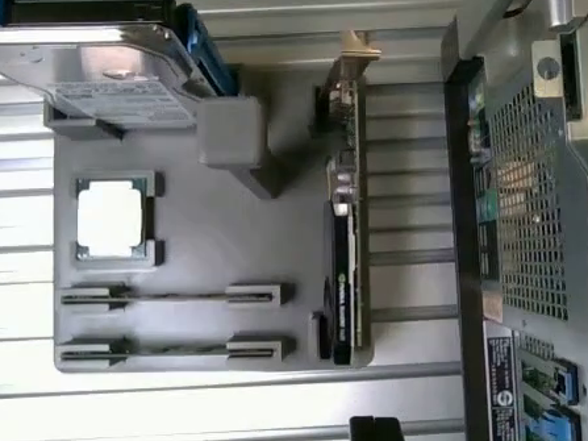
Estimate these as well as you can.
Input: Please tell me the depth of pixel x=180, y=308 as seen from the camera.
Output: Roughly 35.7 cm.
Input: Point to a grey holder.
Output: x=217, y=245
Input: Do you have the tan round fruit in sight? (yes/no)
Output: No.
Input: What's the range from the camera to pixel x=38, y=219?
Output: Pixel x=38, y=219 sits about 37.9 cm away.
